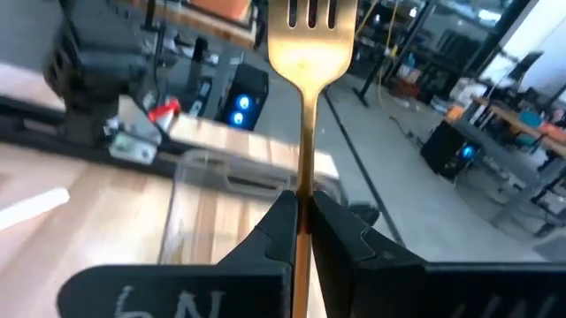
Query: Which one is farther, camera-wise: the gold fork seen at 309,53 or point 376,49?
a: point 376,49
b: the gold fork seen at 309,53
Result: a
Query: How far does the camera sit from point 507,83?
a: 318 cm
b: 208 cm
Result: a
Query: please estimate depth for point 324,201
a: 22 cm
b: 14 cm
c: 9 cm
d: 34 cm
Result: c
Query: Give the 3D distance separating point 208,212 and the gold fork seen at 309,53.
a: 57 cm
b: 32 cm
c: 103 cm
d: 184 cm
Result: b
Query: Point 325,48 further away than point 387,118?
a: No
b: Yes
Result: a
